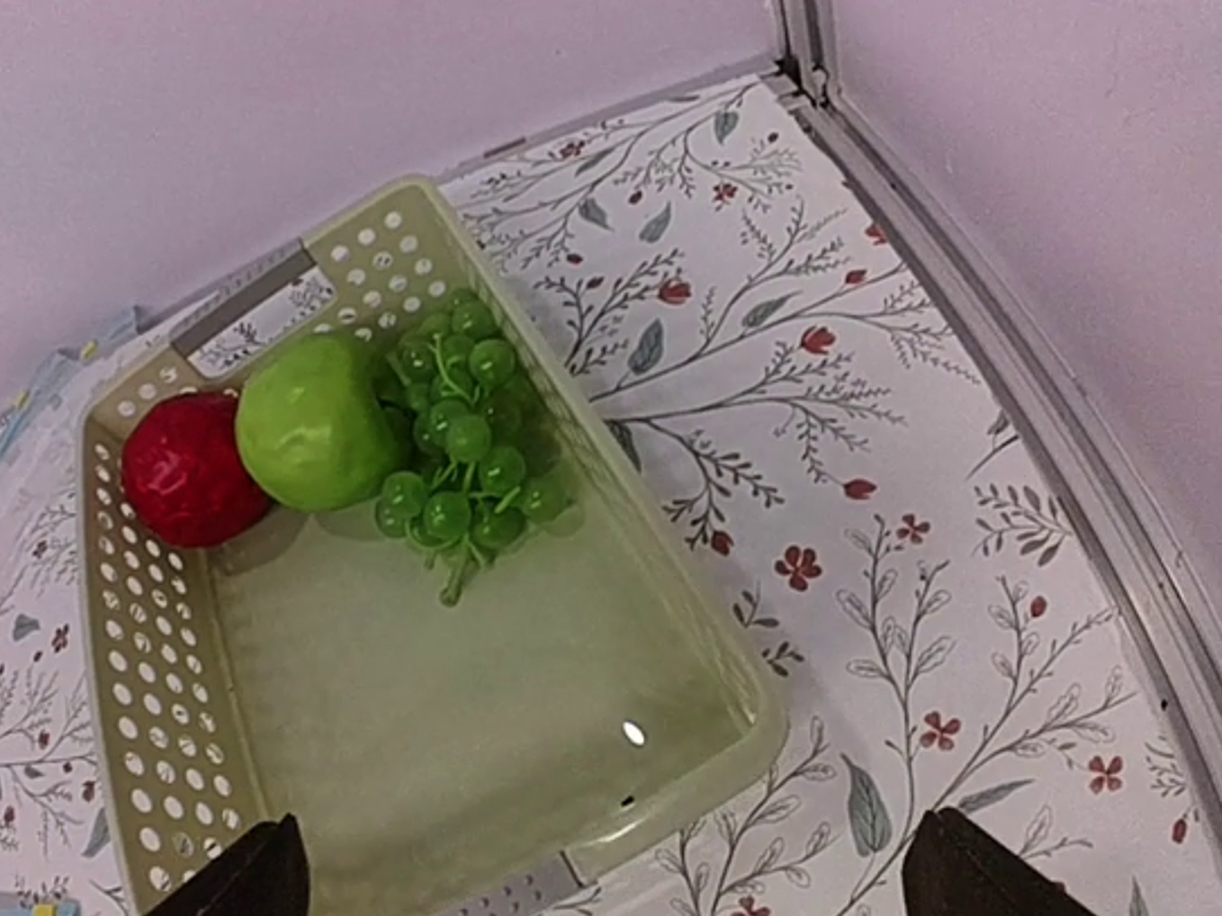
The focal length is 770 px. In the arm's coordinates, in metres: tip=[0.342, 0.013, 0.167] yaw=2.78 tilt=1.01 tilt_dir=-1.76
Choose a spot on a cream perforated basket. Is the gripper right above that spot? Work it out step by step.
Cream perforated basket: pixel (484, 752)
Where the gripper would land: (736, 875)
Gap right in the picture ≈ -0.089 m
Gap up in the picture ≈ 0.049 m
Picture right, in the arm's axes = (cos(yaw), sin(yaw)) = (cos(2.78), sin(2.78)) = (-0.935, 0.354)
Picture up, in the arm's axes = (-sin(yaw), cos(yaw)) = (-0.354, -0.935)
Move = gap right · picture right + gap up · picture up = -0.089 · (-0.935, 0.354) + 0.049 · (-0.354, -0.935) = (0.066, -0.077) m
Target = tip + move = (0.342, 0.013) + (0.066, -0.077) = (0.408, -0.064) m
Distance to move = √(0.066² + (-0.077)²) = 0.101 m
Lined up (within 0.02 m)? 0.101 ≥ 0.02, so no
